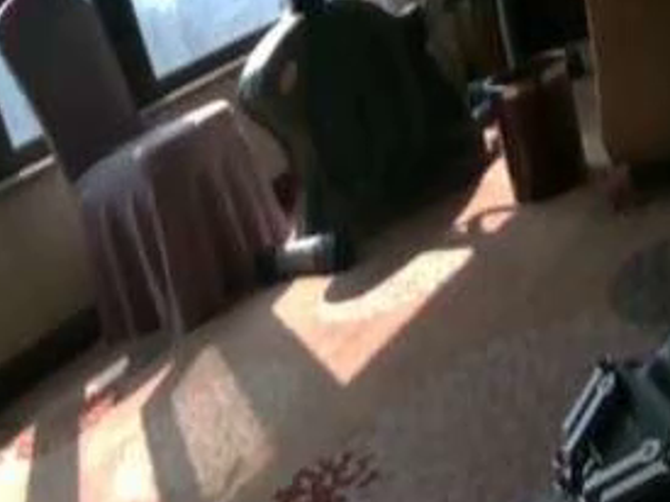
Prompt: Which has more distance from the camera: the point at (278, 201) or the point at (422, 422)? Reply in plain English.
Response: The point at (278, 201), it's more distant.

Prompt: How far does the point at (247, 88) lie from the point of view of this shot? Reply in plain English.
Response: It's 2.35 meters away.

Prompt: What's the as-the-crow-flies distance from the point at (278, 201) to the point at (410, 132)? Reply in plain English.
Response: Looks like 0.56 meters.

